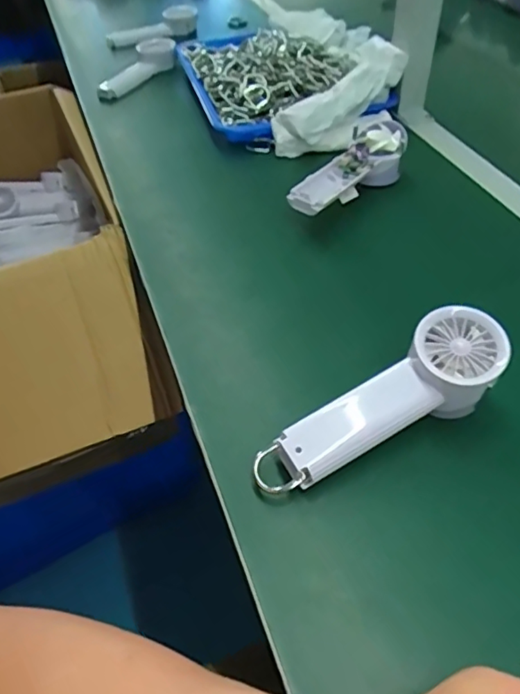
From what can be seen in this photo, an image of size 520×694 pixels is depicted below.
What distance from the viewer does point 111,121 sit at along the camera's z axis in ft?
2.599

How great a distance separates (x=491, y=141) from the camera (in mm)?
1093

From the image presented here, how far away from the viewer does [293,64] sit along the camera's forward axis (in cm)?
75.9

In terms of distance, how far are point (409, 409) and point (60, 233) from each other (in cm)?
71.2

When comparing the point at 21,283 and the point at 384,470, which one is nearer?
the point at 384,470

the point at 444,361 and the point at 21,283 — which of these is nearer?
the point at 444,361

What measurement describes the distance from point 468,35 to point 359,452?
1263mm

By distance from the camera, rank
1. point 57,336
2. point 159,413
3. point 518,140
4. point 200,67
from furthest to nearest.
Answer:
point 518,140, point 200,67, point 57,336, point 159,413

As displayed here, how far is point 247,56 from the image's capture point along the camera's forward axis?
78.2cm

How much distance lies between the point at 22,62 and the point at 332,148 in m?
1.422

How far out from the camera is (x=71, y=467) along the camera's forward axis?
0.920m

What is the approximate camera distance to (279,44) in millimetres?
776

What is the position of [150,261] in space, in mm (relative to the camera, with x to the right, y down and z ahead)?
(-114, -88, 574)

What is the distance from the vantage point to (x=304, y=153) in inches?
27.08

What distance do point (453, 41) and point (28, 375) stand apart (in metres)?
1.257

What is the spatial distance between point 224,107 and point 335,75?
0.160 m

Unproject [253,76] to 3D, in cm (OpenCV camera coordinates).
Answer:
(-0.9, -36.9, 75.7)

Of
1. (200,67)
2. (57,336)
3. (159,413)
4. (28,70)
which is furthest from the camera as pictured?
(28,70)

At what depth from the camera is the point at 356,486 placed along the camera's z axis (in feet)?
1.253

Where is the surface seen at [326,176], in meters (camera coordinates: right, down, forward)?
(0.073, -0.185, 0.604)

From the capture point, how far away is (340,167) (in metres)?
0.607

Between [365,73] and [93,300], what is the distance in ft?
1.432

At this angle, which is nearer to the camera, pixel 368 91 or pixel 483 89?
pixel 368 91
